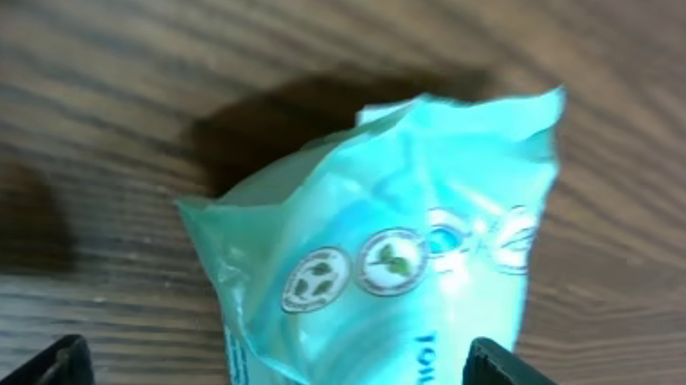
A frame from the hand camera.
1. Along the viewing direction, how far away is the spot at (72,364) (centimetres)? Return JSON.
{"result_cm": 8.7}
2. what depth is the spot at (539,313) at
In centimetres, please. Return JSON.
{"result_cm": 21.0}
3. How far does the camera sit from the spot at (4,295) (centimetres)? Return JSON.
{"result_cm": 9.8}
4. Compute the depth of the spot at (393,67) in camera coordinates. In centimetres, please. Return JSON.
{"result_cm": 12.4}
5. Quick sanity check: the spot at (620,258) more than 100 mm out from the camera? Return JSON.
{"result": true}
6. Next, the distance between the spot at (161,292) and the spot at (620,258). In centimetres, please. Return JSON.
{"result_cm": 17.6}
